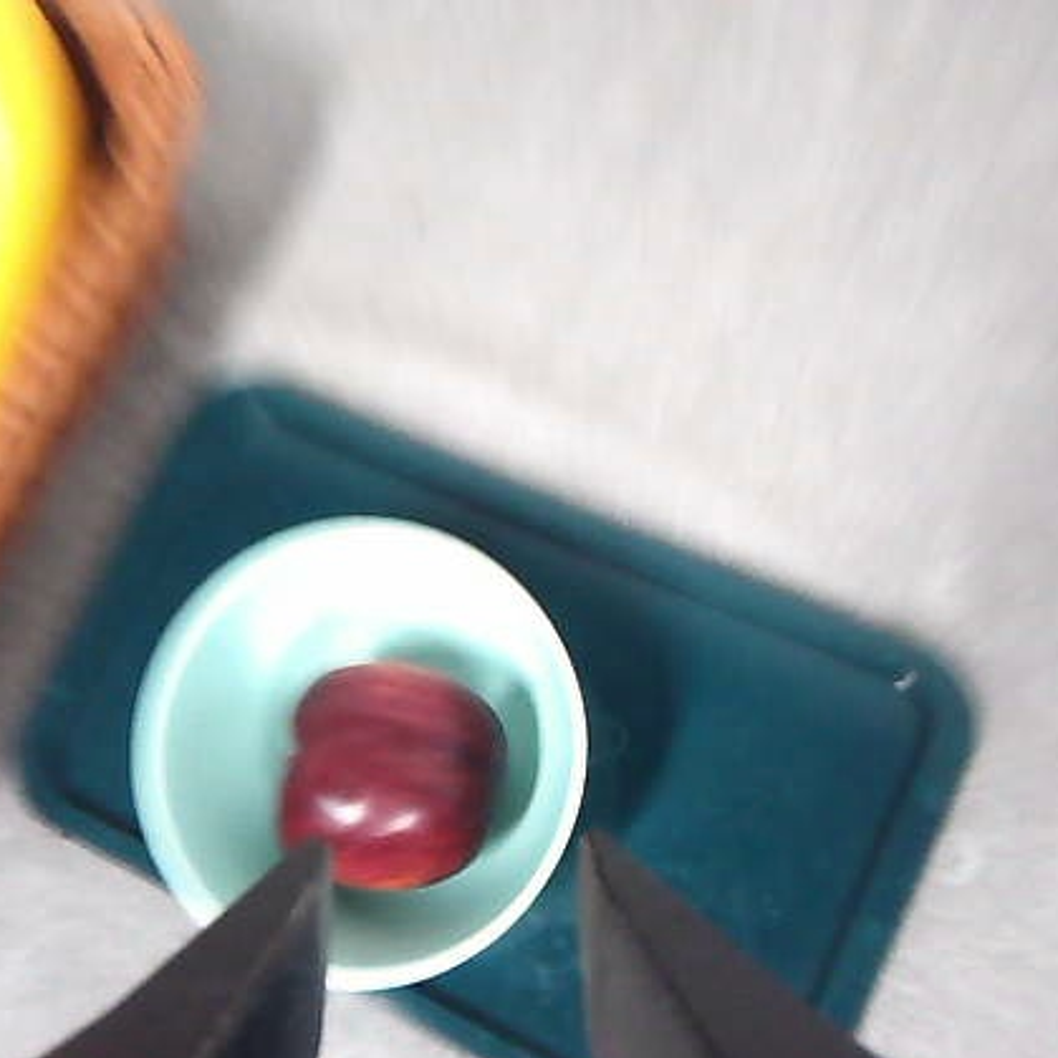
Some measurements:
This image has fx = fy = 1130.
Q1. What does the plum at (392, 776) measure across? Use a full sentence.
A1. The physical width of the plum at (392, 776) comes out to 5.7cm.

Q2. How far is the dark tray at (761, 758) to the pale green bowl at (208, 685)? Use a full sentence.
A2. The estimated distance from the pale green bowl at (208, 685) to the dark tray at (761, 758) is 16.2cm.

